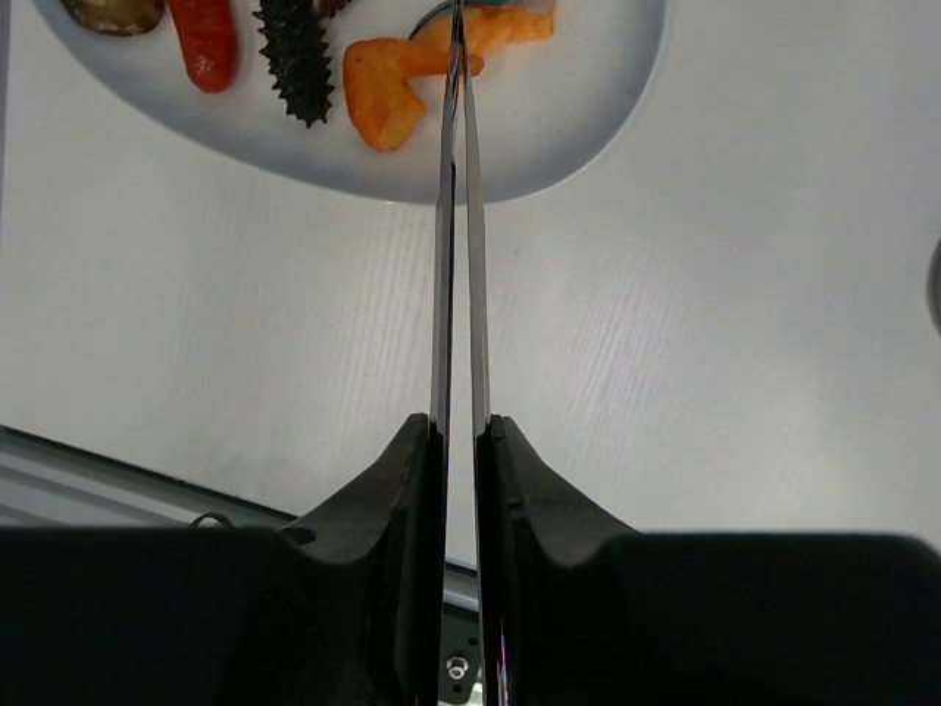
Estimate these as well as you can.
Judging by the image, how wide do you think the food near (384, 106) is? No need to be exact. roughly 46 mm
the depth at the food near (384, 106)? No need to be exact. Maybe 278 mm.
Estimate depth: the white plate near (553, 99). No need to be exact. I'd say 288 mm.
